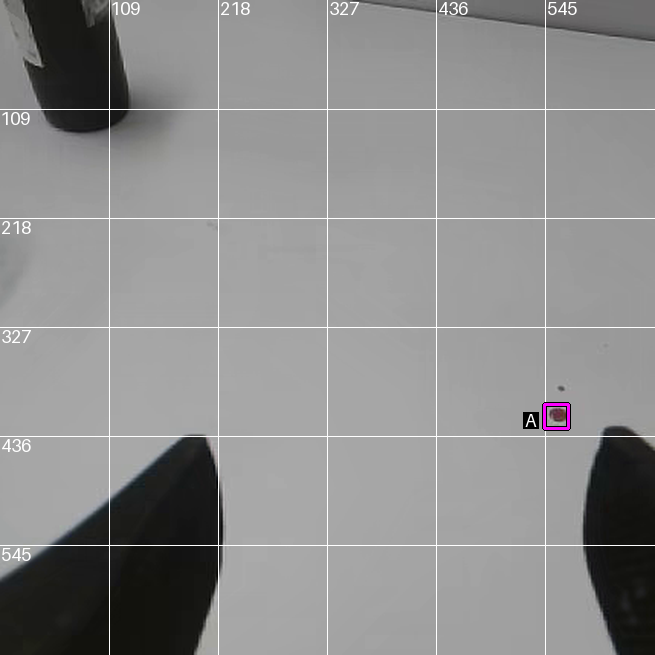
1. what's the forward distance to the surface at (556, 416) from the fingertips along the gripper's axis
Roughly 24.4 cm
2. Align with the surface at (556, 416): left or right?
Right
